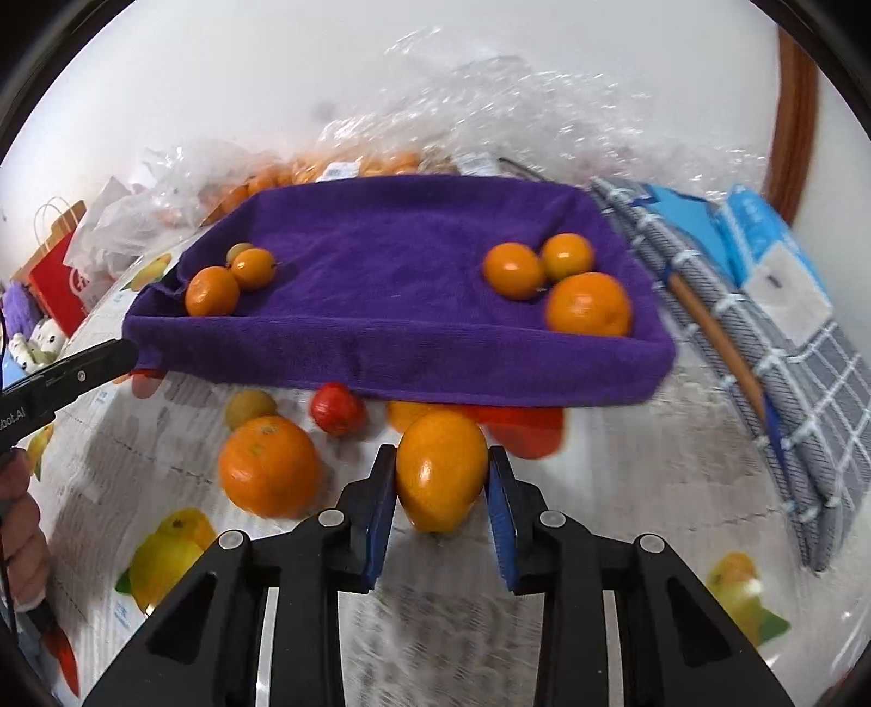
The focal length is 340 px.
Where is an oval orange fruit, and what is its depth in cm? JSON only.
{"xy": [441, 469], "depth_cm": 9.8}
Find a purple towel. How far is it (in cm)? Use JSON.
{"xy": [403, 304], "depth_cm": 19.1}
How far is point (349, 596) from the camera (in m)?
0.098
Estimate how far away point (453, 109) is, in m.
0.312
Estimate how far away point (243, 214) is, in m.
0.260
